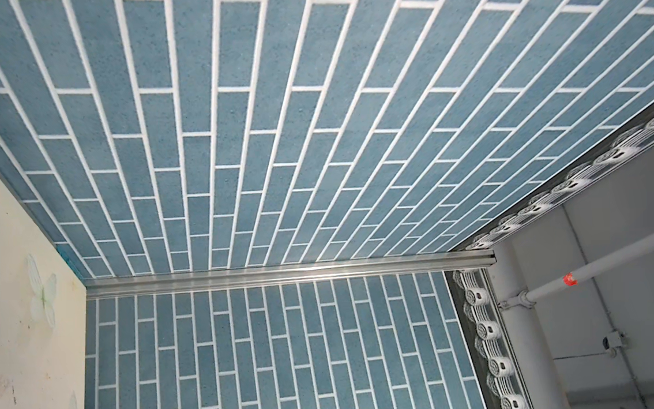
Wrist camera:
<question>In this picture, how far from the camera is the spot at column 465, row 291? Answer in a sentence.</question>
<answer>From where the picture was taken, the spot at column 465, row 291 is about 99.0 cm away.</answer>
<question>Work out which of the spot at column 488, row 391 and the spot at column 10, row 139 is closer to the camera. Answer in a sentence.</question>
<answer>Of the spot at column 488, row 391 and the spot at column 10, row 139, nearest the camera position is the spot at column 10, row 139.</answer>
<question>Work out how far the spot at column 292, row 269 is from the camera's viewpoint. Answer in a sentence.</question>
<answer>From where the picture was taken, the spot at column 292, row 269 is about 87.8 cm away.</answer>
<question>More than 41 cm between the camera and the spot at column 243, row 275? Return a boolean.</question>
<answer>True</answer>
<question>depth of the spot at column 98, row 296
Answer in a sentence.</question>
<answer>The camera sees the spot at column 98, row 296 at a depth of 73.8 cm.</answer>
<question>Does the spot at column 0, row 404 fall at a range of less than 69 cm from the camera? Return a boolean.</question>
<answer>True</answer>
